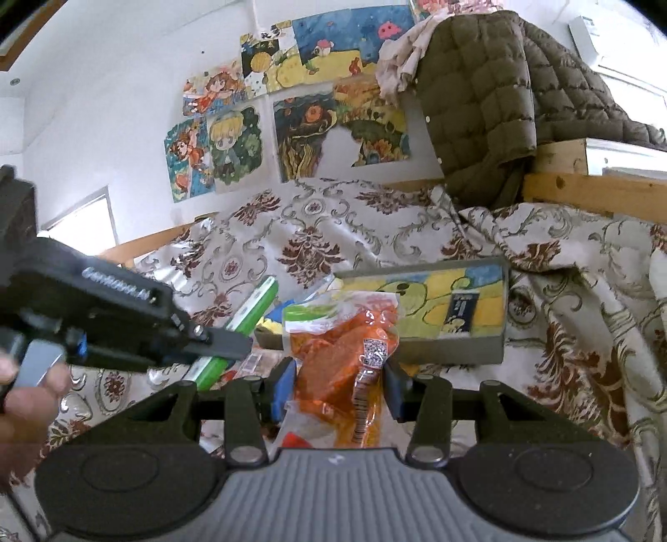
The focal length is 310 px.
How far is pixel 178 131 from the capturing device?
1186mm

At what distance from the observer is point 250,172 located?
1.219m

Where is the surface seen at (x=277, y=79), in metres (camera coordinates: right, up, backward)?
(-0.249, 0.881, -1.067)

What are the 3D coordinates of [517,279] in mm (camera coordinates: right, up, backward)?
(263, 14, -396)

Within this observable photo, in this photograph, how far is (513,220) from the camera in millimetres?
537

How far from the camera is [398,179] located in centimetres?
116.2

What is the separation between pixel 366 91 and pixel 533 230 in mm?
937

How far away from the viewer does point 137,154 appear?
1.241m

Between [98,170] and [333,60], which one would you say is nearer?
[333,60]

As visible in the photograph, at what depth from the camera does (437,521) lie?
37 millimetres

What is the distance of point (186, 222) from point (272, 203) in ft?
2.227

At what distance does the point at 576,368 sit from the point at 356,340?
0.700ft

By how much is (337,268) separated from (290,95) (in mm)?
891

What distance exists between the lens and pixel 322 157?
1171 mm

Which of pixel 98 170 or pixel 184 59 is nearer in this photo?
pixel 184 59

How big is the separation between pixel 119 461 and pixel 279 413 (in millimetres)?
59

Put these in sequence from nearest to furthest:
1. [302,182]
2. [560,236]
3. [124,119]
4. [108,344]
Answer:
1. [108,344]
2. [560,236]
3. [302,182]
4. [124,119]

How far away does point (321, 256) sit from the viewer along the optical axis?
27.59 inches

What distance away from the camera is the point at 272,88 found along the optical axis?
1083 millimetres

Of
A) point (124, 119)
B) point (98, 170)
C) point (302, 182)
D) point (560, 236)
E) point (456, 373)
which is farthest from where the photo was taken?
point (98, 170)

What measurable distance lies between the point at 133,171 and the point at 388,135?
4.198 feet

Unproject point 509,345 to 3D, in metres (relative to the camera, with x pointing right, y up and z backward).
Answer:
(0.201, -0.065, -0.317)

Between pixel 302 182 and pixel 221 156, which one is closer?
pixel 302 182
